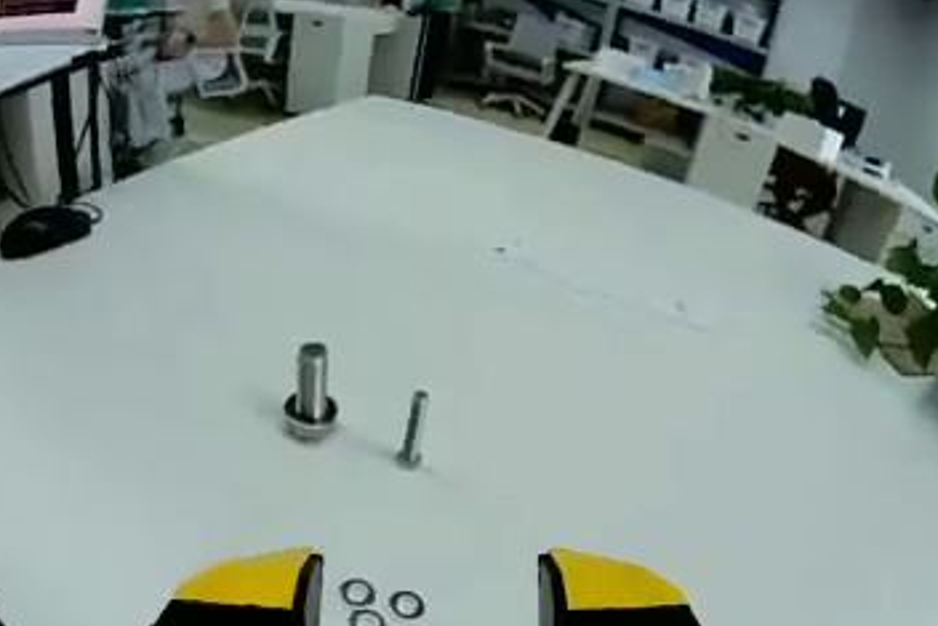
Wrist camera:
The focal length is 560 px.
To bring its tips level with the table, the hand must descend 169 mm.
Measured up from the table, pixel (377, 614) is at 0 mm.
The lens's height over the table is 282 mm.
